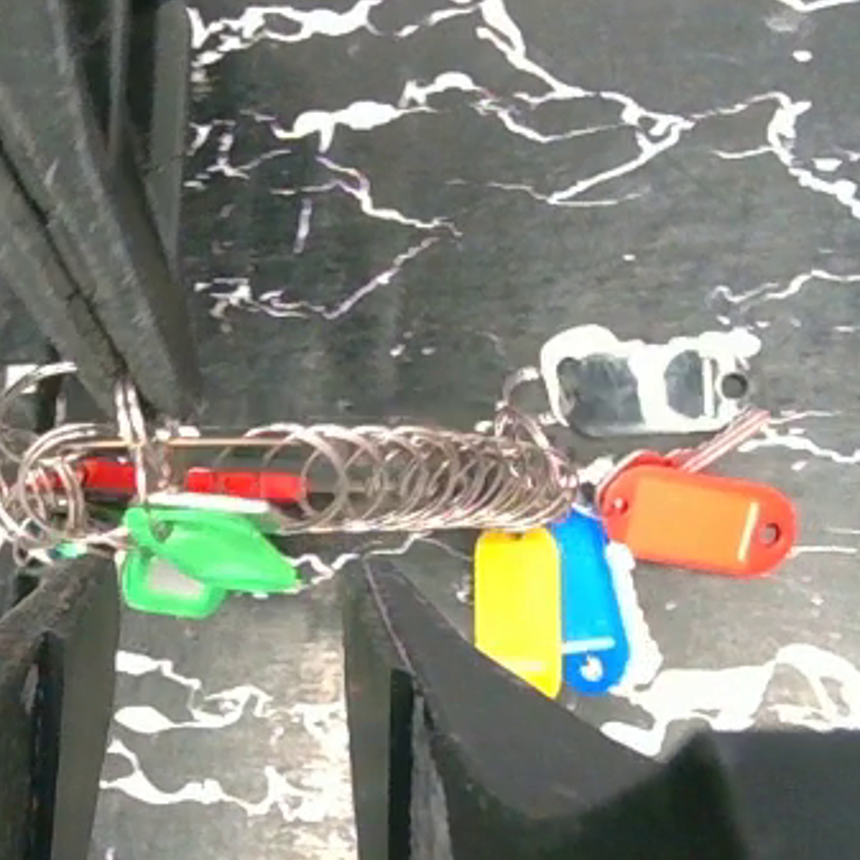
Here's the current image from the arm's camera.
For the orange tag located at 705,524, the width is 2 cm.
At full length, the orange tag located at 705,524 measures close to 5 cm.
The z-distance from the camera to the orange tag located at 705,524 is 25 cm.
